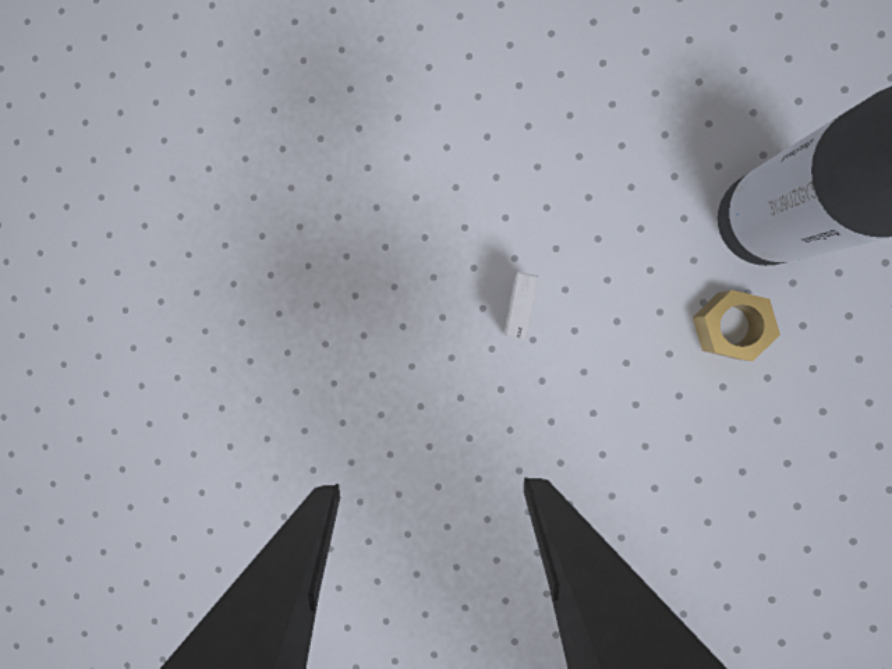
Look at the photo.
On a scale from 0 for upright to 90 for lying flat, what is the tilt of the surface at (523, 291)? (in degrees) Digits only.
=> 89
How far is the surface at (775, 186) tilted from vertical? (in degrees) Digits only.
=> 0
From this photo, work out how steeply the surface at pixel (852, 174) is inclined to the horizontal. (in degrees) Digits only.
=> 66
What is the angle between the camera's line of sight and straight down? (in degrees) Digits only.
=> 6
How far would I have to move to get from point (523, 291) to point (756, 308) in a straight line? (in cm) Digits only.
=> 12.2
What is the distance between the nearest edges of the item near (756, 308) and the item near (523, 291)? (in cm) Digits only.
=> 8.6
